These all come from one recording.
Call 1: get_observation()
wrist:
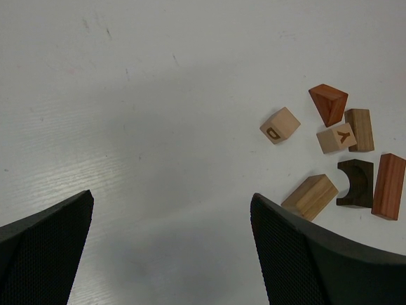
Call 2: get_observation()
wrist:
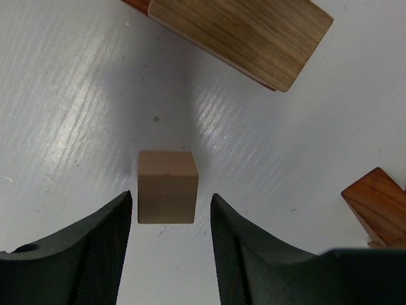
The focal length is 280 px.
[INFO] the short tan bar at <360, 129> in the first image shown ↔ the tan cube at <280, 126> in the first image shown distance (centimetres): 13.7
